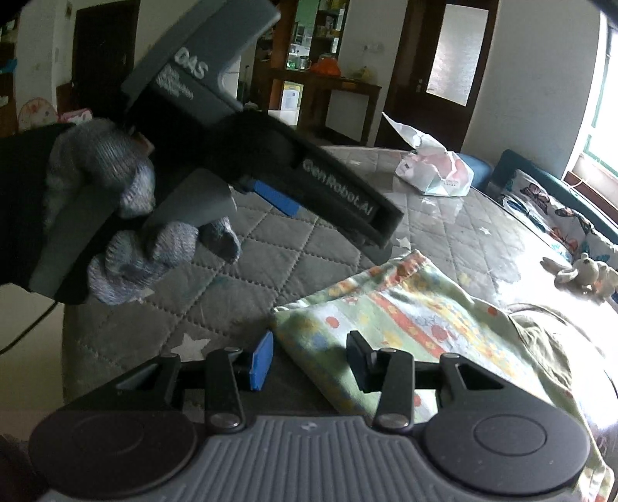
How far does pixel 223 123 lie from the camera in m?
0.10

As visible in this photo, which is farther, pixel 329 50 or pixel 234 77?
pixel 234 77

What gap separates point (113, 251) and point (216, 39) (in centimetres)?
9.7

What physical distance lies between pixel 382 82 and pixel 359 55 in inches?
17.83

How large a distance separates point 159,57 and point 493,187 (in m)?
1.84

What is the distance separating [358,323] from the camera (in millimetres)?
182

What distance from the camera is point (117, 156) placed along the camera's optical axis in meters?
0.09

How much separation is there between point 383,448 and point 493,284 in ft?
0.98

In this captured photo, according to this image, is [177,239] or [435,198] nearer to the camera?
[177,239]

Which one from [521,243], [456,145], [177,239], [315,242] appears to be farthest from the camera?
[456,145]

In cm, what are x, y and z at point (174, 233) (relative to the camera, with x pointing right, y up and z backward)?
(-6.0, 1.6, -12.0)

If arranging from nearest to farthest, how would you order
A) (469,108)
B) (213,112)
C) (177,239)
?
(213,112) < (177,239) < (469,108)

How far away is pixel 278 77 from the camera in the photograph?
7.173 ft

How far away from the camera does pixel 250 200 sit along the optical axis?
0.32 meters

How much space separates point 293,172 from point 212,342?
0.392 ft

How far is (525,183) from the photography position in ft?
4.09

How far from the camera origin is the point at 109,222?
0.360ft

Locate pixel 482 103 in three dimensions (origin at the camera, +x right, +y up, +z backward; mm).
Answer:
(1197, 1133, -1467)

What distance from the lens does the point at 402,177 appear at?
0.46 m

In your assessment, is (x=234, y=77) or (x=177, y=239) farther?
(x=234, y=77)

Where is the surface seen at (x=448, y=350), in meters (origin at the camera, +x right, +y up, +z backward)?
(0.096, -0.056, -0.174)

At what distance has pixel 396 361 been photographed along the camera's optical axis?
3.40 inches

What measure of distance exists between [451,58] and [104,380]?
2.83 meters
